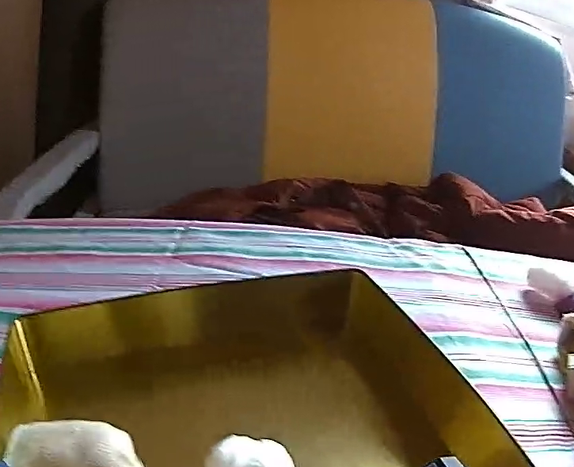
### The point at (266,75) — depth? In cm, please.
about 102.6 centimetres

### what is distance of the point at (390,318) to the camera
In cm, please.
about 35.2 centimetres

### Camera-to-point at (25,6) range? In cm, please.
about 115.3 centimetres

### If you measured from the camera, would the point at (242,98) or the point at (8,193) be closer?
the point at (8,193)

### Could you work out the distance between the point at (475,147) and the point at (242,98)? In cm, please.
about 53.8 centimetres

